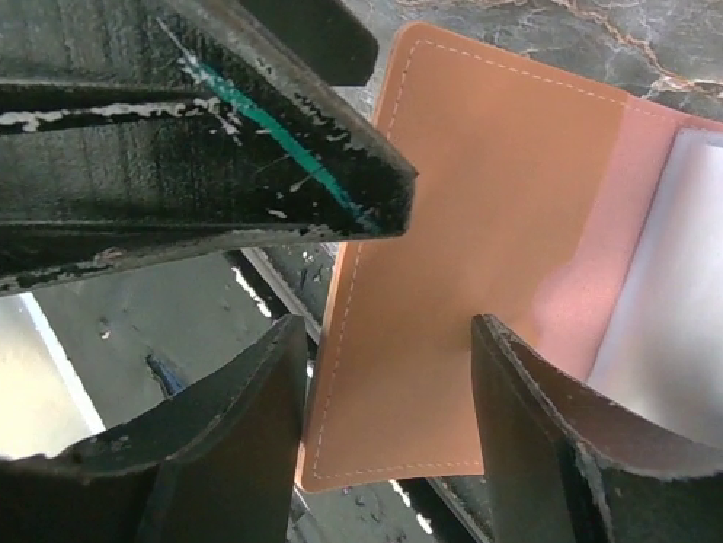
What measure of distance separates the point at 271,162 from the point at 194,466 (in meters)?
0.04

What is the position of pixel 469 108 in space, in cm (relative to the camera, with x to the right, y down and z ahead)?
(2.2, -3.3, 12.5)

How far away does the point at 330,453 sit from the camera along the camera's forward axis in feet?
0.46

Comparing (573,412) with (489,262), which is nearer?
(573,412)

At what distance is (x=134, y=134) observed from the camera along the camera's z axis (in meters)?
0.09

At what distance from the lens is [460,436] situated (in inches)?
6.10

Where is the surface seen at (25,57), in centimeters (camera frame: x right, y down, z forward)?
(-4.3, -2.7, 8.1)

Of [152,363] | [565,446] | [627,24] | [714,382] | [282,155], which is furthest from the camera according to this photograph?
[152,363]

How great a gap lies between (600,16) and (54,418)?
0.31 metres

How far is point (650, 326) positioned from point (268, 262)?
158 mm

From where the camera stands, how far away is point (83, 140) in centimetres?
8.8

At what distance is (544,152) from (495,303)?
3.6cm

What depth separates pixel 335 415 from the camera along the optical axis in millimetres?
137

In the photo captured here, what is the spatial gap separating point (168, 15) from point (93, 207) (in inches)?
1.24

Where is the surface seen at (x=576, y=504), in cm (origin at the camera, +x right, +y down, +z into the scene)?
(2.2, 2.3, 6.2)

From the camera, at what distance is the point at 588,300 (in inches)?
6.14

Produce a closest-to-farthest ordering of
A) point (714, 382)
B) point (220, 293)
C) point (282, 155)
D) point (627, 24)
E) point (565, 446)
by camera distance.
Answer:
point (565, 446)
point (282, 155)
point (714, 382)
point (627, 24)
point (220, 293)

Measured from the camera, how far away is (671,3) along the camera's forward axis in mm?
154

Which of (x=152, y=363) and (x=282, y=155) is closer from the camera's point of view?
(x=282, y=155)

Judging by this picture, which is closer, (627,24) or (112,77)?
(112,77)

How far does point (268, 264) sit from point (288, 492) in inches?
6.05

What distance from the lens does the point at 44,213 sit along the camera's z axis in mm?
94

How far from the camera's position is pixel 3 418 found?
0.36m
